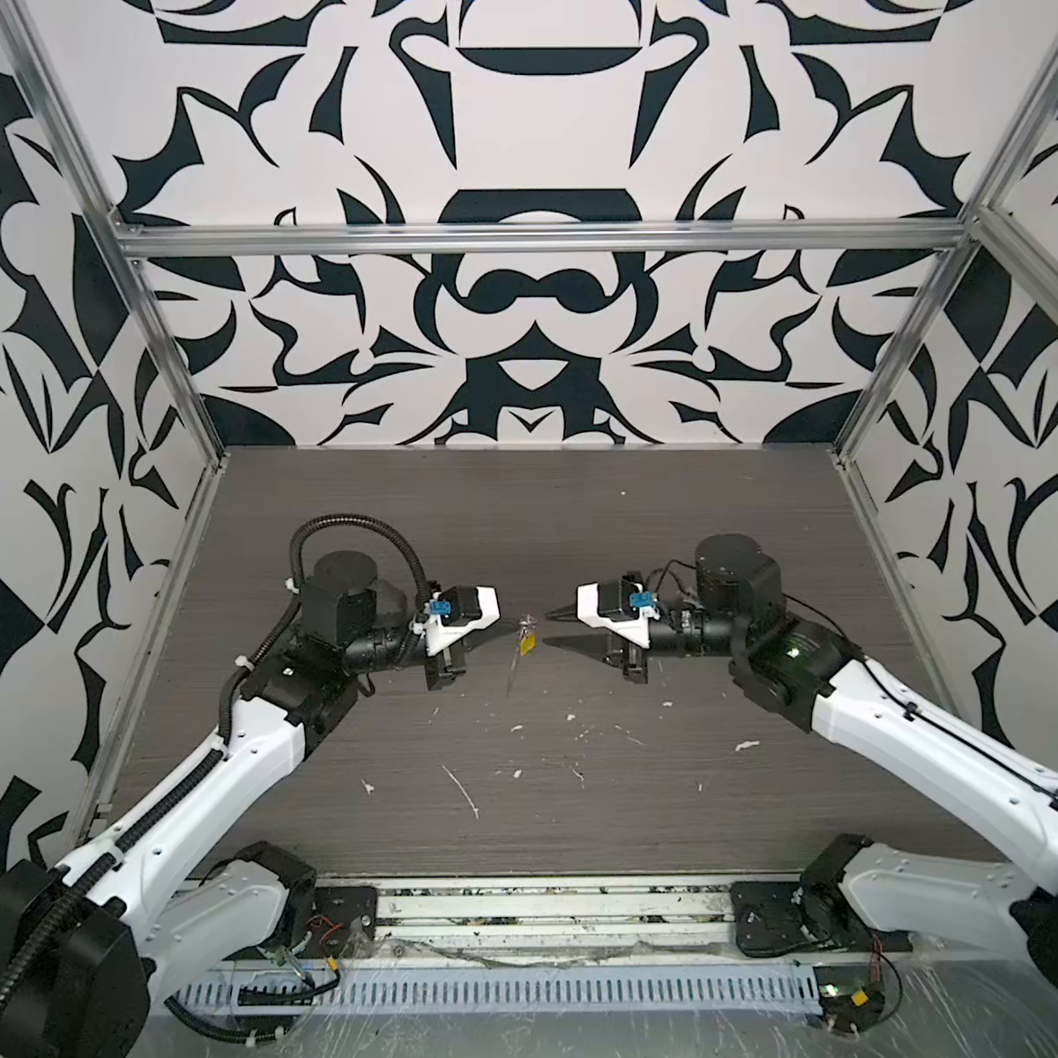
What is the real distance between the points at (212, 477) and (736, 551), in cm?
101.6
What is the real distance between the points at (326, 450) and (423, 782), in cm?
65.0
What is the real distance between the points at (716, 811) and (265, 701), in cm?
58.8
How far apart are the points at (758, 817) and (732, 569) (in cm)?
44.2
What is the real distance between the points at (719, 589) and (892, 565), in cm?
73.0
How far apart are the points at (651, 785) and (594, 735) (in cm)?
9.3
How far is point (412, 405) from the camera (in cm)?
119.4
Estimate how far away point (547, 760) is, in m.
0.88
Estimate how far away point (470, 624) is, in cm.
60.8
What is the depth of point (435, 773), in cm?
86.7
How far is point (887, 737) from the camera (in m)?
0.50
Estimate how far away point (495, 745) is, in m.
0.89
